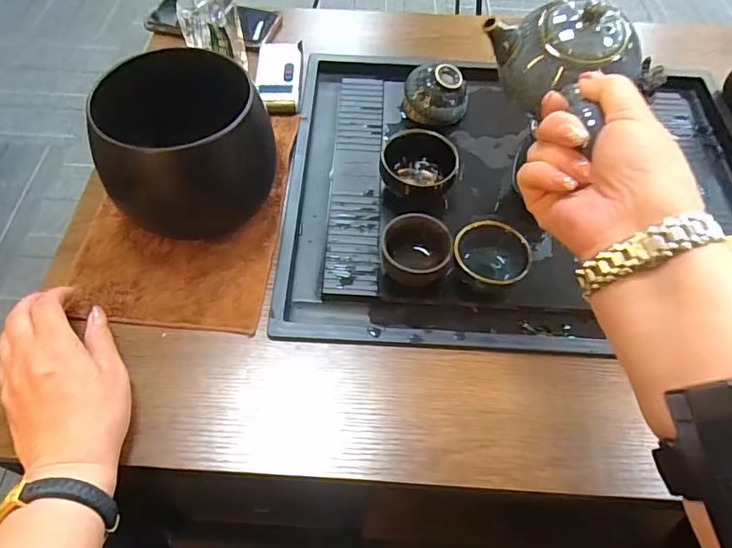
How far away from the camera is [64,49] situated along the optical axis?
1548mm

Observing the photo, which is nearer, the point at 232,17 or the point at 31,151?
the point at 232,17

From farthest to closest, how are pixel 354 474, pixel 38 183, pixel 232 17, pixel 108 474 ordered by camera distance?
pixel 38 183, pixel 232 17, pixel 354 474, pixel 108 474

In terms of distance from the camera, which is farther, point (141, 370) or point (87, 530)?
point (141, 370)

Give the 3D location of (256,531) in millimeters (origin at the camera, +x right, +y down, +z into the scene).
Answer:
(-167, 392, 768)

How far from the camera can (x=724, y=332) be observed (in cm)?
22.9

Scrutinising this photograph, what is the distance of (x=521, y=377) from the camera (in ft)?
1.341

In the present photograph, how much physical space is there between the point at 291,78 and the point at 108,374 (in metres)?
0.380

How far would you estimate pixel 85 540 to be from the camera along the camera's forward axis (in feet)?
0.933

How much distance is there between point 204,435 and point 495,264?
0.278 m

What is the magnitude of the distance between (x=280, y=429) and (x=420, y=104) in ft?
1.224

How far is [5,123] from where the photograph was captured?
1292mm

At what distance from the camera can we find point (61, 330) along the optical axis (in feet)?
1.156

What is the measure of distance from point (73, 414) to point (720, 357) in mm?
363

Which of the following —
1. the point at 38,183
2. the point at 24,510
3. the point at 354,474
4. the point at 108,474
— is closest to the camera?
the point at 24,510

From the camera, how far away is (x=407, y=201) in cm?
52.1

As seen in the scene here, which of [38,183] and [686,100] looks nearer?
[686,100]

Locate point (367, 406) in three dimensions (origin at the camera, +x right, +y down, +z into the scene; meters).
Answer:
(0.001, 0.101, 0.391)

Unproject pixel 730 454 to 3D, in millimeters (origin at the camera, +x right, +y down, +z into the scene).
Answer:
(130, 65, 189)

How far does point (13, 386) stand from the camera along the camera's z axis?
0.339 metres

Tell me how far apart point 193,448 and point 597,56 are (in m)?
0.393

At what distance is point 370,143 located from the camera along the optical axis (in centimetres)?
55.4

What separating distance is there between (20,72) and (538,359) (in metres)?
1.687
